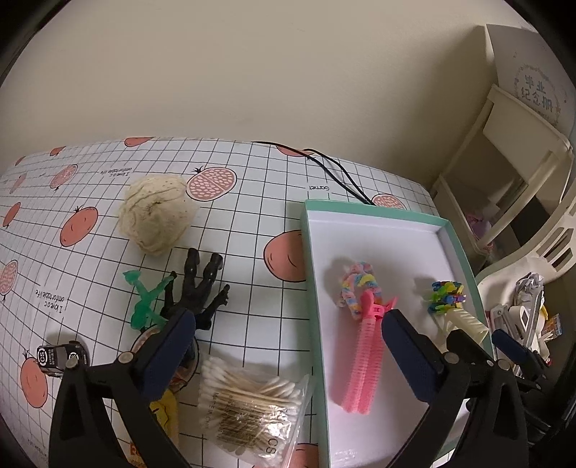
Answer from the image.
Between the spot at pixel (370, 118) and the desk at pixel (252, 216), the one more in the foreground is the desk at pixel (252, 216).
Of the spot at pixel (403, 121) and the spot at pixel (394, 161), the more remote from the camera is the spot at pixel (394, 161).
When the spot at pixel (433, 409) and the spot at pixel (193, 421) are compared by distance to the camera, the closer is the spot at pixel (433, 409).
From the lens, the spot at pixel (379, 220) is about 10.4 inches away.
Judging by eye, the spot at pixel (406, 92) is 11.1 inches from the camera.
